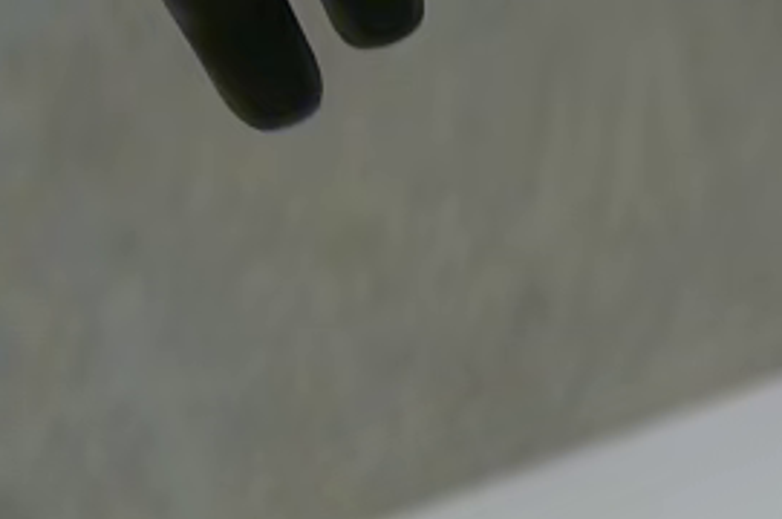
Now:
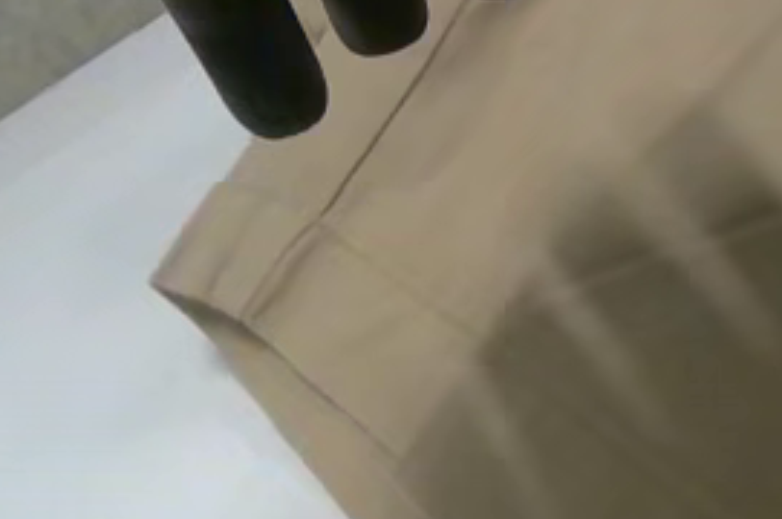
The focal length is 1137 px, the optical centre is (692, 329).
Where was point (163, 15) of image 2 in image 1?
[497, 484]
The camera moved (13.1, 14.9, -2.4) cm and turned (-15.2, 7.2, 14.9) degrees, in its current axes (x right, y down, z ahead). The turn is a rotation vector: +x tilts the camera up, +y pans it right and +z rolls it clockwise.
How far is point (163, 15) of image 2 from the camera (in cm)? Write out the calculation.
Same point in image 1: (497, 484)
Lens distortion: small
Corrected for the turn = (497, 484) rotated by (15.2, -7.2, -14.9) degrees = (357, 249)
Shift in y = 249 − 15 = 234 px
Pixels from centre = 249 − 329 = -80 px
Depth = (focal length × move down − pixels from centre × move ahead) / shift = (1137 × 14.9 − (-80) × (-2.4)) / 234 = (16941.3 − 192) / 234 = 16749.3 / 234 = 71.6 cm
